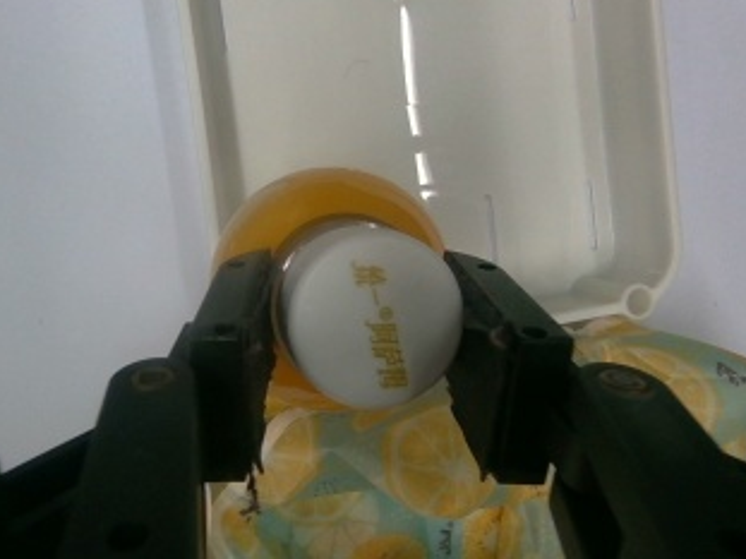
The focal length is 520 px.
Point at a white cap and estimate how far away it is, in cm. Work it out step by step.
Position in the image: (370, 291)
Endpoints: (329, 230), (413, 397)
Apparent size = √((413 − 329)² + (397 − 230)²) = 187 px
Actual size ≈ 3.2 cm
Depth = focal length × actual size / apparent size = 520 × 3.2 / 187 = 8.9 cm
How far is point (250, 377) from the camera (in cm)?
7.6
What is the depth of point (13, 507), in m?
0.061
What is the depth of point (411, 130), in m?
0.251
